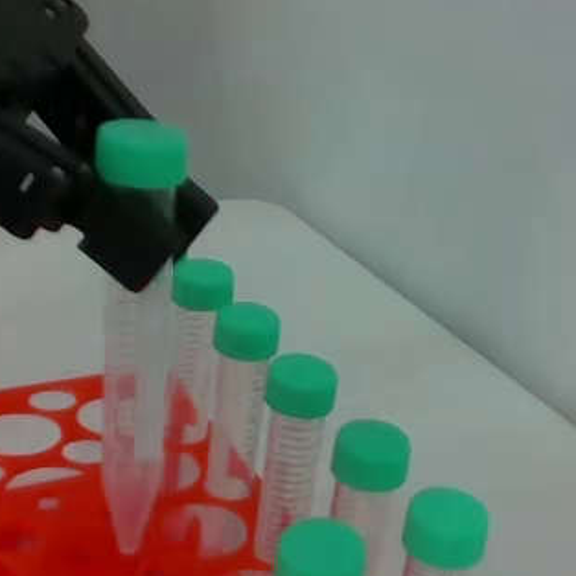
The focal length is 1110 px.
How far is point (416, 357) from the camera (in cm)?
57.1
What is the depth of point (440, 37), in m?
0.592
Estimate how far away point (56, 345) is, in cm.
51.8
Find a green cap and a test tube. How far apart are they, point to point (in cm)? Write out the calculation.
Green cap: at (322, 552), depth: about 25.6 cm
Test tube: at (446, 530), depth: about 28.0 cm
Offset across the image: about 3.0 cm
Depth offset = 28.0 - 25.6 = 2.4 cm
Total distance = sqrt(offset across the image^2 + depth offset^2) = sqrt(3.0^2 + 2.4^2) = 3.8 cm
